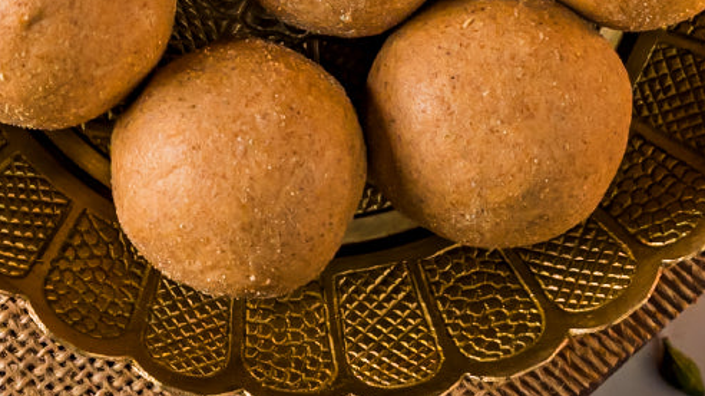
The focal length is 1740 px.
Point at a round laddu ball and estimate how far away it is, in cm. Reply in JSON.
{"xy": [240, 170], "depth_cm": 29.5}
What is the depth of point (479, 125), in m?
0.300
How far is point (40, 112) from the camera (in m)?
0.296
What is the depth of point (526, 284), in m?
0.332
